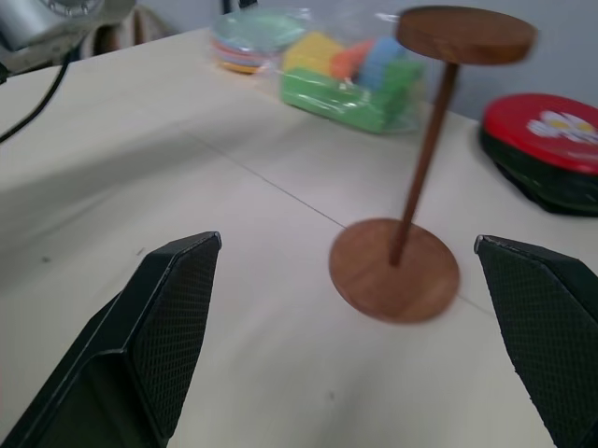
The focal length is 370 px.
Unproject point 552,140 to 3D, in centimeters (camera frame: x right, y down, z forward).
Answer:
(32.2, -10.4, 45.4)

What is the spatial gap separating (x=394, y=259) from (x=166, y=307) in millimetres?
299

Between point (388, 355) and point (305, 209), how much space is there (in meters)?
0.188

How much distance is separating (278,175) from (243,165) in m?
0.049

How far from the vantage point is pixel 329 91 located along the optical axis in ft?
1.770

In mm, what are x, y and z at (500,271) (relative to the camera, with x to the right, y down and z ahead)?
(51, 12, 91)

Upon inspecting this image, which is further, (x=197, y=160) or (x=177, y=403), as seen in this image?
(x=197, y=160)

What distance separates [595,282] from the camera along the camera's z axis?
0.069 meters

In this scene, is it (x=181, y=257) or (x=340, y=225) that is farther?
(x=340, y=225)

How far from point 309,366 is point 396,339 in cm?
7.7

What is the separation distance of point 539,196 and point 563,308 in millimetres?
452

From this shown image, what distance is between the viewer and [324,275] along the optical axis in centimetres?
35.2

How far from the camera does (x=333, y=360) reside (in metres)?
0.286

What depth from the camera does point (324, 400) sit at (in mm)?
262

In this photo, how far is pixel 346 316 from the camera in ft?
1.044

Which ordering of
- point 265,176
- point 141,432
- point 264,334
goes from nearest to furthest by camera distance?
1. point 141,432
2. point 264,334
3. point 265,176

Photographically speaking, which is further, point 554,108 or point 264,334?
point 554,108

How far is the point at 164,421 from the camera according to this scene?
6.7cm

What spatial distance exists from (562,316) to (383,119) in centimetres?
48.7

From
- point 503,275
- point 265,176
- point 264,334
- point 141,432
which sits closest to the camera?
point 141,432

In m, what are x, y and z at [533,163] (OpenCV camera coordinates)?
(0.292, -0.073, 0.444)

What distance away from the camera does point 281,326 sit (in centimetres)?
30.8

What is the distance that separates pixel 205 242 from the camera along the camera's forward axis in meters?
0.089
